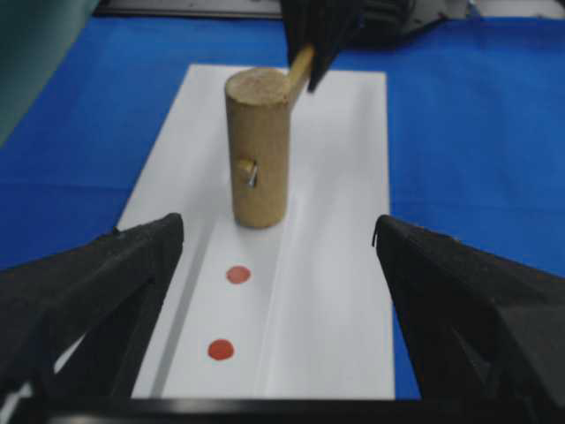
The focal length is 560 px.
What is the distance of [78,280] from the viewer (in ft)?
0.347

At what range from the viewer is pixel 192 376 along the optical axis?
345 millimetres

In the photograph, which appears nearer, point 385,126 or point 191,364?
point 191,364

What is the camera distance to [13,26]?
0.581 meters

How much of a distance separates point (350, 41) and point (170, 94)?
9.16 inches

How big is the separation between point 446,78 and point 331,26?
30.2 centimetres

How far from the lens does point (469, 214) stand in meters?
0.475

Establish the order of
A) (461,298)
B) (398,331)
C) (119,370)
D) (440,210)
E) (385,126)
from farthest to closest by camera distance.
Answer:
(385,126) > (440,210) > (398,331) > (119,370) > (461,298)

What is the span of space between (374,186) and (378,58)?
0.230 metres

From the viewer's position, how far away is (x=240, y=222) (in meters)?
0.439

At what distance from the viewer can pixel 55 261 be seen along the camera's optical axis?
11.7 cm

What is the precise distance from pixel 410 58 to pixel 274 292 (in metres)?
0.389

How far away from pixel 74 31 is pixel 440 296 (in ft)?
2.307

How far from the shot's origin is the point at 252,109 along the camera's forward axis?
0.350 m

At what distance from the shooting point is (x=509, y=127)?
1.841 ft

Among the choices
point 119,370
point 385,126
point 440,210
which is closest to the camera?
point 119,370

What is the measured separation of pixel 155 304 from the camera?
0.146 meters

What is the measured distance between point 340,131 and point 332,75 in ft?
0.348

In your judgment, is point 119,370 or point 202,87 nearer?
point 119,370

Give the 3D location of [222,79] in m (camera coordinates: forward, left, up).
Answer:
(0.635, 0.057, 0.147)

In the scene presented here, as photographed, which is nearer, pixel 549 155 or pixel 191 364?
pixel 191 364

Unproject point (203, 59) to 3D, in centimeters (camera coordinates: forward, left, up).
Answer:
(66.9, 8.3, 17.8)

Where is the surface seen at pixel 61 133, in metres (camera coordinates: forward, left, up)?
(0.568, 0.214, 0.076)
